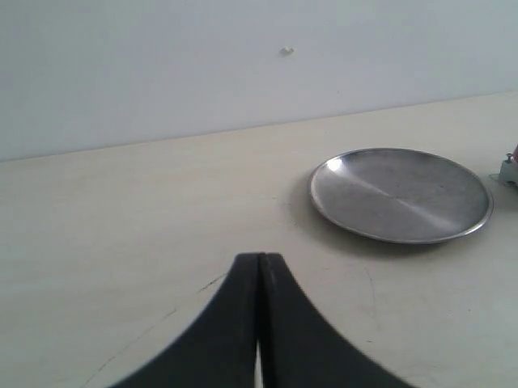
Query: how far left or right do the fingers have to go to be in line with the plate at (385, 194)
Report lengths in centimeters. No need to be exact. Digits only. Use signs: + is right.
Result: 15
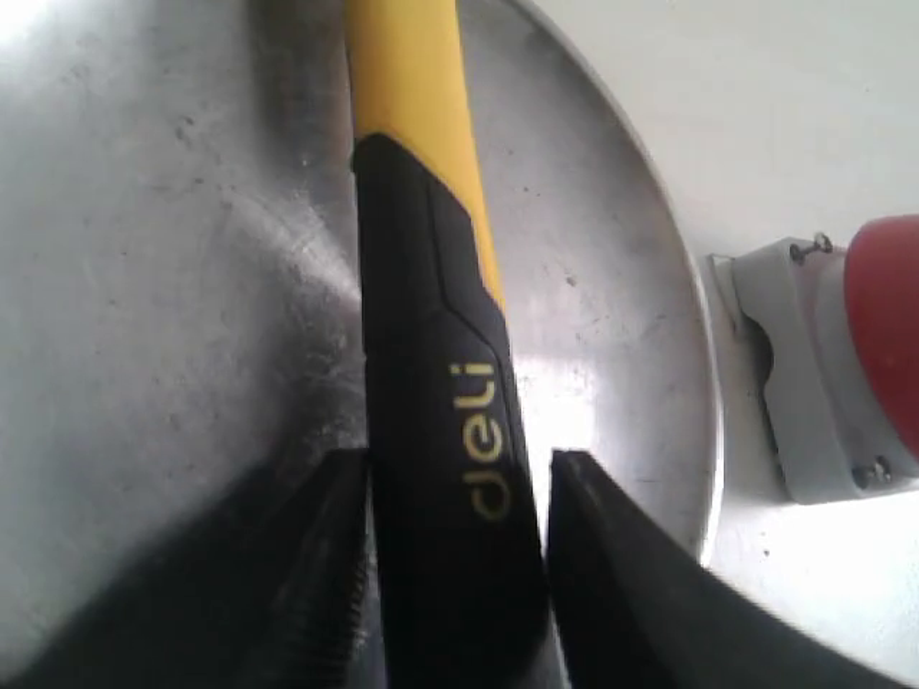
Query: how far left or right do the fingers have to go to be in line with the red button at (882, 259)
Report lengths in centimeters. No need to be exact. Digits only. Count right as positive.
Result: 12
